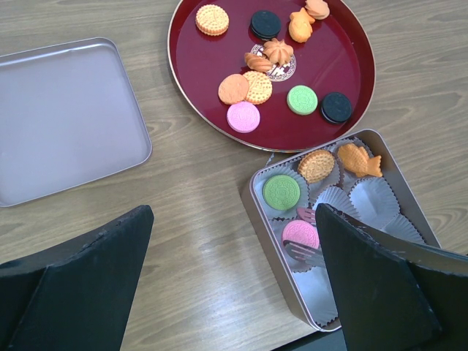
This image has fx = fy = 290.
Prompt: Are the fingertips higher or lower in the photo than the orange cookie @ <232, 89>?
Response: lower

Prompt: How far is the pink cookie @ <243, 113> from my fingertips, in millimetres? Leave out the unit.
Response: 250

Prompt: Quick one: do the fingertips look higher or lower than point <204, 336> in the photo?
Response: higher

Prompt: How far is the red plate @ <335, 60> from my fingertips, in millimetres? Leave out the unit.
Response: 378

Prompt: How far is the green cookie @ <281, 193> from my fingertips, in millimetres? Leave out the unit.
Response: 210

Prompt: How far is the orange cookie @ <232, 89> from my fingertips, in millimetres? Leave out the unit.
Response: 265

